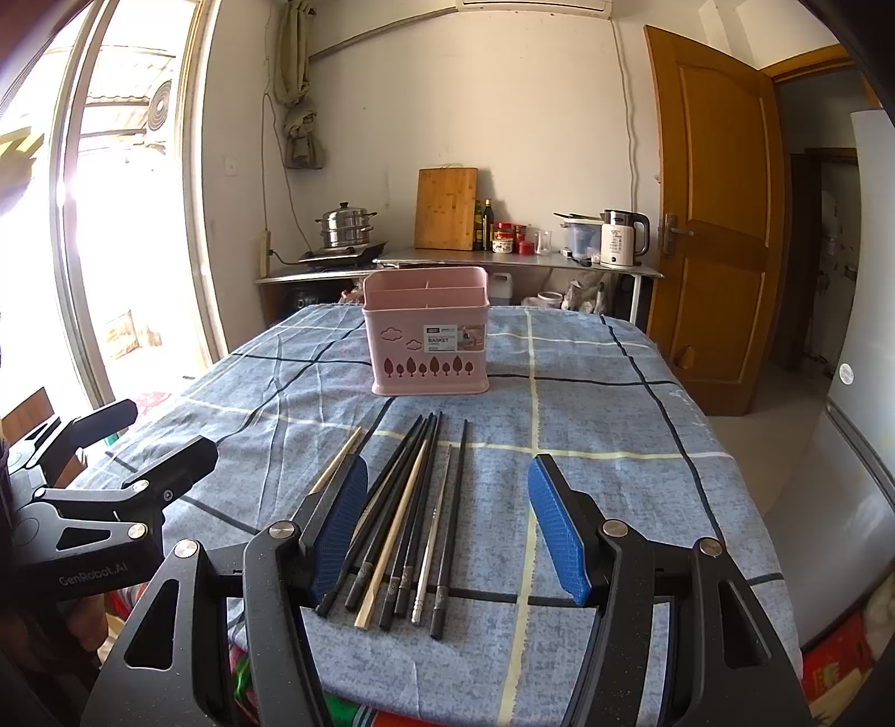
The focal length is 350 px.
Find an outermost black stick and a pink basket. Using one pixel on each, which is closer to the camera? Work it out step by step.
Outermost black stick: at (442, 586), depth ≈ 19.3 cm
Pink basket: at (427, 316), depth ≈ 38.3 cm
Comparison: 19.3 < 38.3
Closer to the camera: outermost black stick
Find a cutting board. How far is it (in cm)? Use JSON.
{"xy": [446, 193], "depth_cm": 156.5}
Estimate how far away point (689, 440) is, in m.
0.30
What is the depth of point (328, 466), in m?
0.30
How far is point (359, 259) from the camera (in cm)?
144.2
